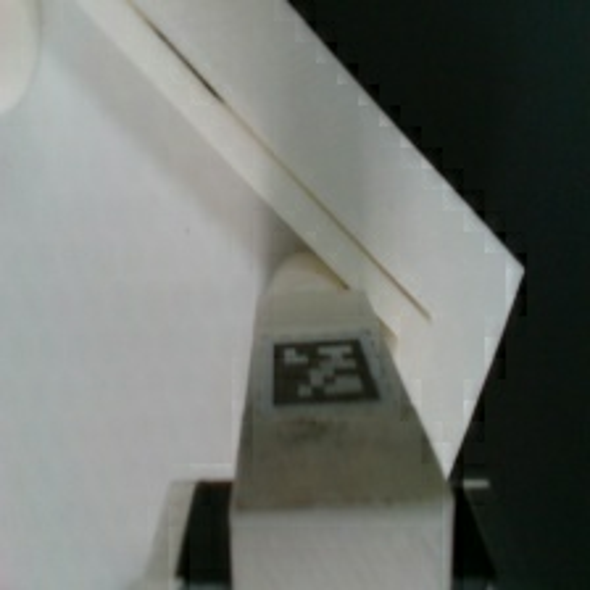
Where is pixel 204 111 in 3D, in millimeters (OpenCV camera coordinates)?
(-26, -27, 111)

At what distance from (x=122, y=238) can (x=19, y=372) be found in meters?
0.045

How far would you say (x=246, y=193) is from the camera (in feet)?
0.457

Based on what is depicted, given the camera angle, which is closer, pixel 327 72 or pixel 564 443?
pixel 327 72

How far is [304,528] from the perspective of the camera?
58 millimetres

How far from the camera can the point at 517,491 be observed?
16.4 centimetres

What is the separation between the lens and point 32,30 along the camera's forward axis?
12.8 centimetres

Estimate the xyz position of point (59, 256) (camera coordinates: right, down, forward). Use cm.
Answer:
(-8.0, -0.6, 13.9)

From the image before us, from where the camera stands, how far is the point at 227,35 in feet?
0.357

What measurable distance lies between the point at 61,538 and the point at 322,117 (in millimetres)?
127

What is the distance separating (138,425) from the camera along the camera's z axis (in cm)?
14.8

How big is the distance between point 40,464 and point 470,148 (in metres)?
0.163

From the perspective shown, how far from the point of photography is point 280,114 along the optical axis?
0.113 metres

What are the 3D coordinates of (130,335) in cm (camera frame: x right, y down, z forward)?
(-5.8, 0.9, 14.3)

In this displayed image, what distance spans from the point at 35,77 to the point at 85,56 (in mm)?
16

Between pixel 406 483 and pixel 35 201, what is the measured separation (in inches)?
5.14

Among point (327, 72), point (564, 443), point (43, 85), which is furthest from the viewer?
point (564, 443)

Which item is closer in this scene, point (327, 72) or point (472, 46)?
point (327, 72)

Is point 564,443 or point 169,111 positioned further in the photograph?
point 564,443

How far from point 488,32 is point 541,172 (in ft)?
0.112

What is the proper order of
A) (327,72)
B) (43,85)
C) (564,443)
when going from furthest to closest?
(564,443)
(43,85)
(327,72)

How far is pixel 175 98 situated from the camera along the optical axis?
0.110 metres

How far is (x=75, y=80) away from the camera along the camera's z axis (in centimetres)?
13.2
